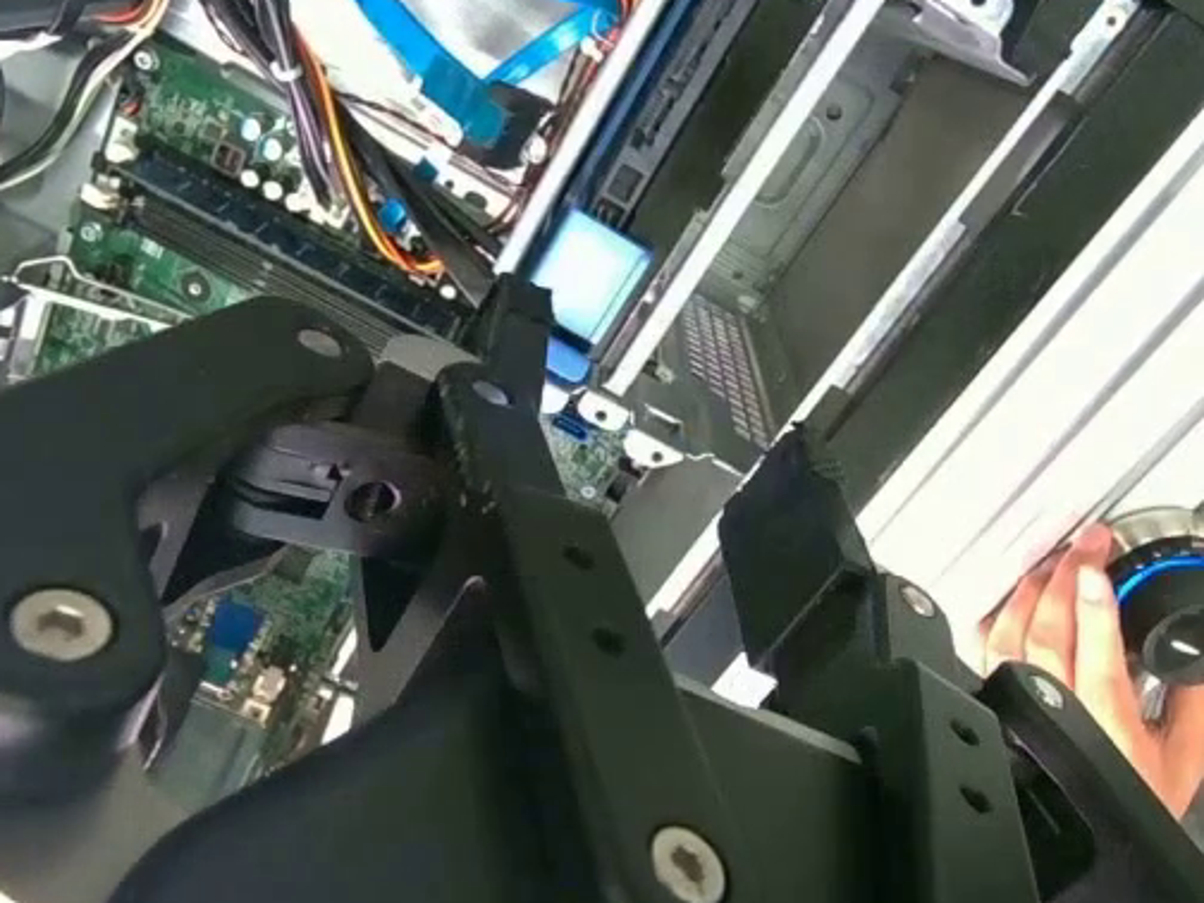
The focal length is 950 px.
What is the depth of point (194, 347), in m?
0.093
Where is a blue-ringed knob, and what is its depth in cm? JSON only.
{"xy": [1171, 603], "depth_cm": 39.7}
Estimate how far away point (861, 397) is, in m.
0.217
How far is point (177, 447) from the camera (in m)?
0.081
